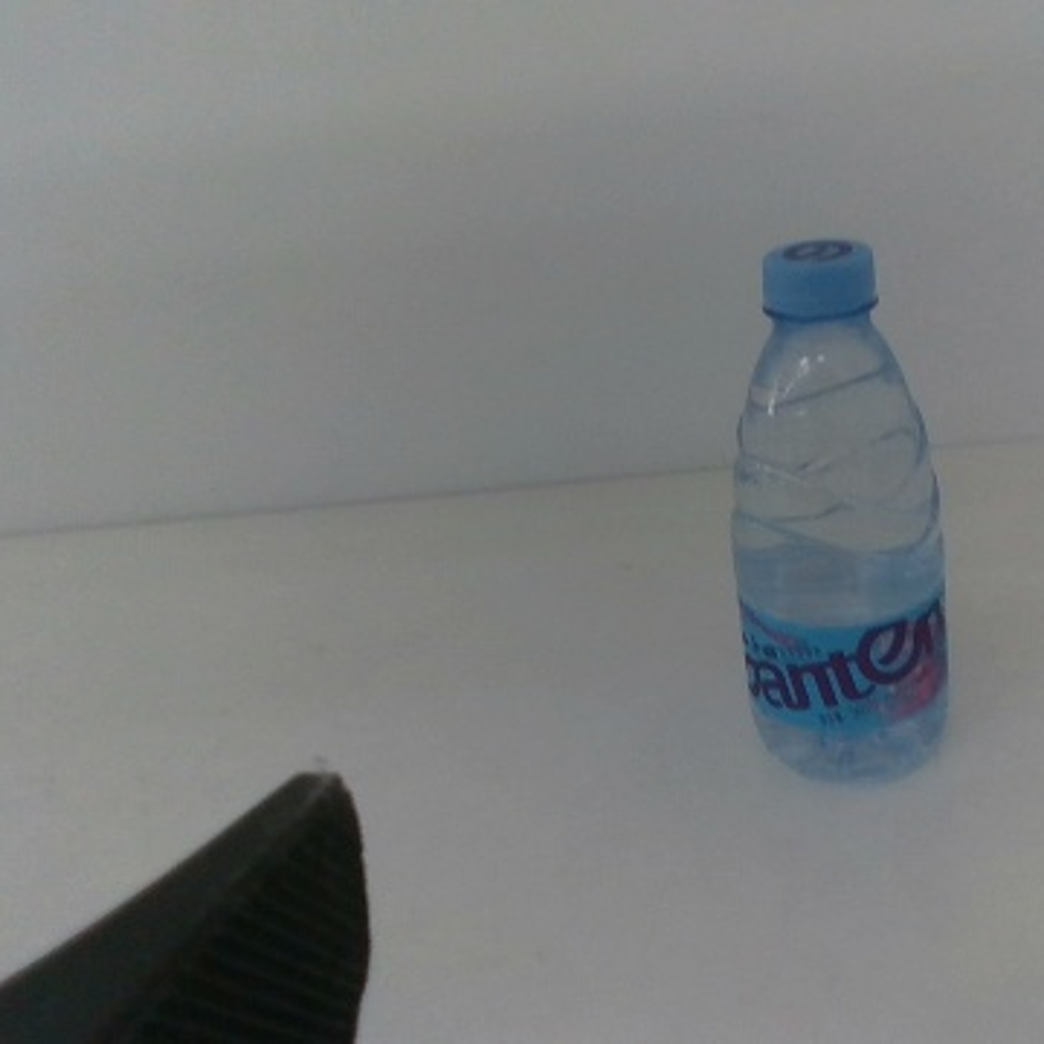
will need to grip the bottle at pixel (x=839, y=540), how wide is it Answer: approx. 6.0 cm
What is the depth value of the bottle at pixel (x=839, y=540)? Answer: approx. 37.3 cm
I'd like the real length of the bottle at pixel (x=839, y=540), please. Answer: approx. 16.3 cm
